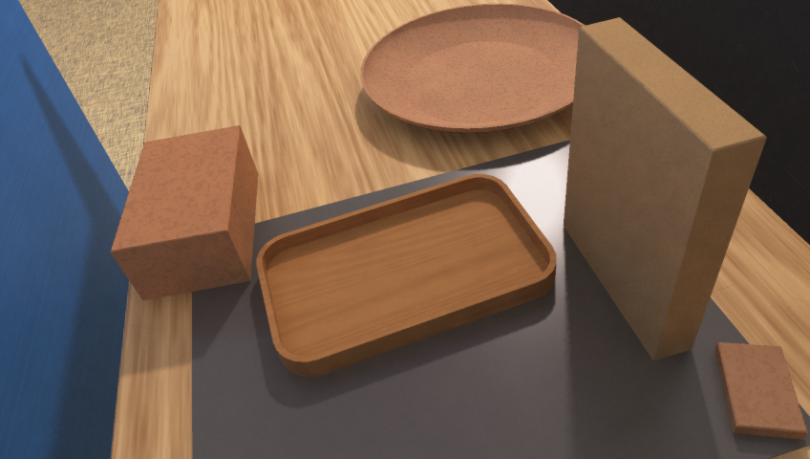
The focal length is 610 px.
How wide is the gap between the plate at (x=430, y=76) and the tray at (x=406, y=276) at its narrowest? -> Approximately 56 millimeters
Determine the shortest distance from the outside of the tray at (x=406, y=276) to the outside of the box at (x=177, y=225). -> Approximately 10 millimeters
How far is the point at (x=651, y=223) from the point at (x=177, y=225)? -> Approximately 328 millimeters
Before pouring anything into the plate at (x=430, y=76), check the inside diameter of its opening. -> Approximately 245 millimeters
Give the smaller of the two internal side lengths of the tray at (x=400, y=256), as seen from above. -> Approximately 120 millimeters
